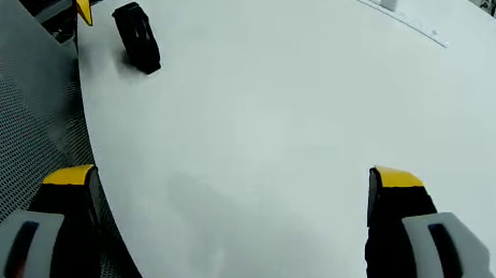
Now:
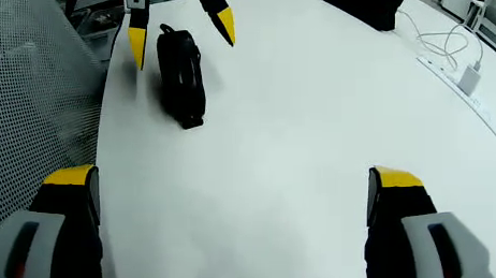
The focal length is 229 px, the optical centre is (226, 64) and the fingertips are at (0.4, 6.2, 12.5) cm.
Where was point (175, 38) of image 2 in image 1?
[126, 9]
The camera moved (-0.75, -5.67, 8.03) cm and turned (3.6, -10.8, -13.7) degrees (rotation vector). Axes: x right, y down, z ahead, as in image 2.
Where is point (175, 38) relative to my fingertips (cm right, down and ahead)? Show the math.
In image 1: (126, 9)
Lens distortion: too large to triangulate
Estimated depth ≈ 25.0 cm
Right of the camera ≈ -5.7 cm
Down from the camera ≈ -3.0 cm
Offset = (right, down, depth) − fingertips = (-5.7, -3.0, 25.0) − (0.4, 6.2, 12.5) = (-6.1, -9.2, 12.5) cm
Between the fingers? no
